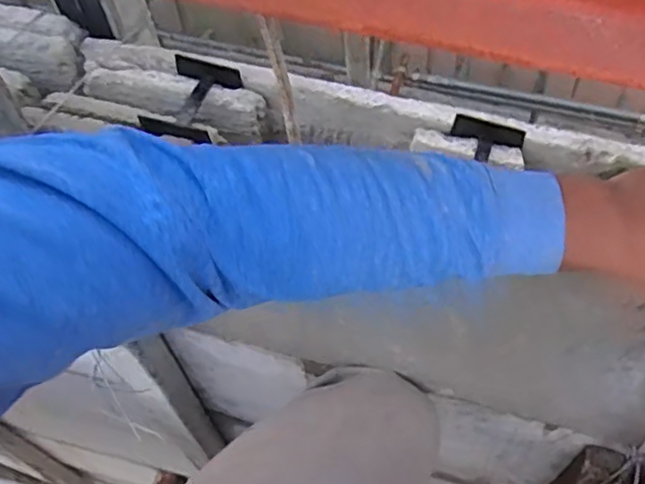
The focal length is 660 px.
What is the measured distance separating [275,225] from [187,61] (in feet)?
1.063

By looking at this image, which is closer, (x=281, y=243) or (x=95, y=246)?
(x=95, y=246)

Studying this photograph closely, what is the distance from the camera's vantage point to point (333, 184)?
362 mm

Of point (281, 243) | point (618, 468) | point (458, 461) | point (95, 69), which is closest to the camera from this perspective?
point (281, 243)

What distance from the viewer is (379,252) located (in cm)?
36.7

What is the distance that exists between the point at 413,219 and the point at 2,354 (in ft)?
0.689

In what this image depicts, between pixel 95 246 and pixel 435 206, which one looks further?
pixel 435 206

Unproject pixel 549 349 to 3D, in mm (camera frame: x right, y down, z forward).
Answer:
(222, 105, 619)

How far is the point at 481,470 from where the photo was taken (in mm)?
981

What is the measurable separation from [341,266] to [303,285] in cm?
2.7

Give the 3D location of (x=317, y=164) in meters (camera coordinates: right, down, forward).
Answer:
(-0.002, -0.042, 0.362)

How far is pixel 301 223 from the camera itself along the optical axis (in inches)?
14.01

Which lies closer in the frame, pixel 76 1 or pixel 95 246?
pixel 95 246

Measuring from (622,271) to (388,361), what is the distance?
0.405m

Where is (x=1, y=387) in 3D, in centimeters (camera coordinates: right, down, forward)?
(-14.3, 6.6, 31.1)

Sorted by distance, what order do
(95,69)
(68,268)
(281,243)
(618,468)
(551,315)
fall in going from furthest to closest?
(618,468)
(95,69)
(551,315)
(281,243)
(68,268)

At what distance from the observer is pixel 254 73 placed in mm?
611

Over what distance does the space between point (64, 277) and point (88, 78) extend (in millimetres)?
399

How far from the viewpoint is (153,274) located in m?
0.331

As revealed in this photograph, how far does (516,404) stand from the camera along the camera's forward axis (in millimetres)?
744

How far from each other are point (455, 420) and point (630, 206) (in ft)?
1.688

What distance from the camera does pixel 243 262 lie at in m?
0.360

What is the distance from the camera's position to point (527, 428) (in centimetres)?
79.9
